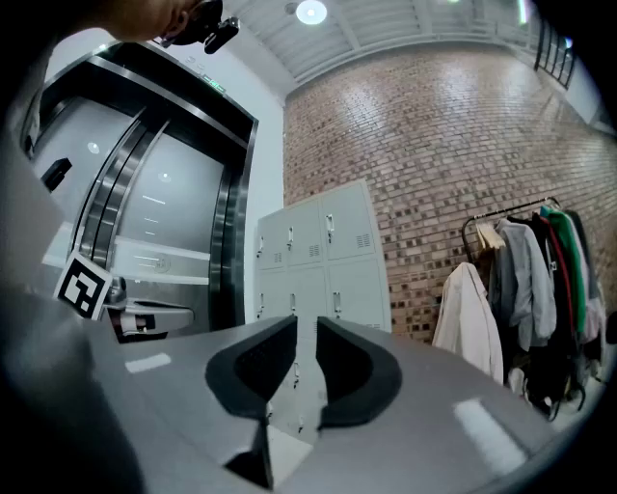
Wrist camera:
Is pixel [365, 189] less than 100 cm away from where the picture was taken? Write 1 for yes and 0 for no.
1
